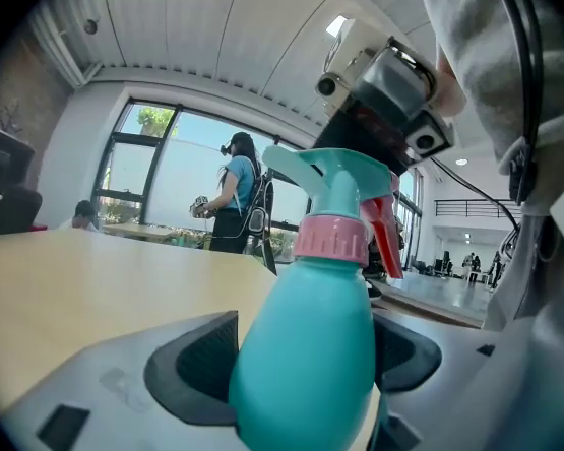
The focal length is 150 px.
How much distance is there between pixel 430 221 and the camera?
16.570 ft

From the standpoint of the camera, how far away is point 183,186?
206.5 centimetres

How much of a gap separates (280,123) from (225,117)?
2.987 feet

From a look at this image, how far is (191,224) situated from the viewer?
213.7 cm

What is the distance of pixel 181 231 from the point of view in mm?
2080

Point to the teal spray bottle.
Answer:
(309, 394)

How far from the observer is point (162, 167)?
1.907 meters

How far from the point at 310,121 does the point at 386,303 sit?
10.914 ft

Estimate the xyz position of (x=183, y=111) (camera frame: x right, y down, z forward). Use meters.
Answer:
(-1.580, -1.820, 1.936)

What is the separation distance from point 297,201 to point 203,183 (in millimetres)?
1579

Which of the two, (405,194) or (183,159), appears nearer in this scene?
(183,159)

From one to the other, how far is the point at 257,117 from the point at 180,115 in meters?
1.242

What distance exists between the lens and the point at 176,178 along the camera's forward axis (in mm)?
2014

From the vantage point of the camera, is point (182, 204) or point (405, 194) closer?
point (182, 204)

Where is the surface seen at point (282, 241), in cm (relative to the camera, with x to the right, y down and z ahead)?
(-0.2, 27.7, 268.8)

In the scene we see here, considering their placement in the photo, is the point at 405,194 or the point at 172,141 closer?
the point at 172,141

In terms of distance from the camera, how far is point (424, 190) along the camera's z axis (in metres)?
5.022

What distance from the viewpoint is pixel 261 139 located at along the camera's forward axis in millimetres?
2491
